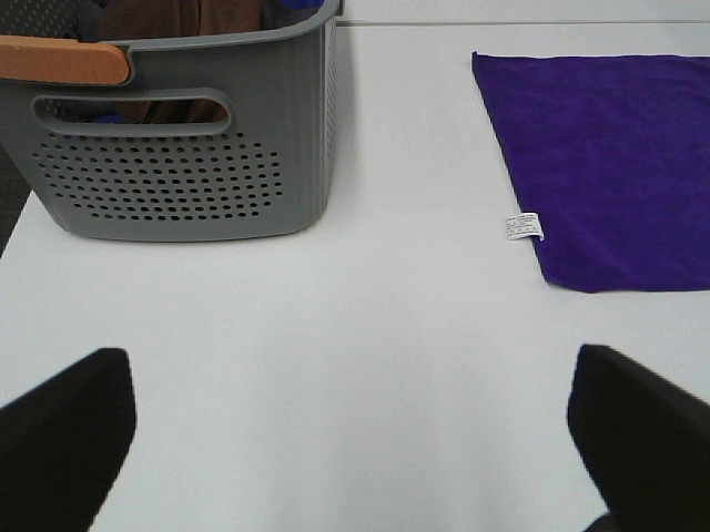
The end effector points straight at the orange handle after shifting 154 mm to the left and 59 mm up.
The distance separating the tag from the fingertips is 379 mm.
The approach depth from the fingertips to the orange handle is about 214 mm.
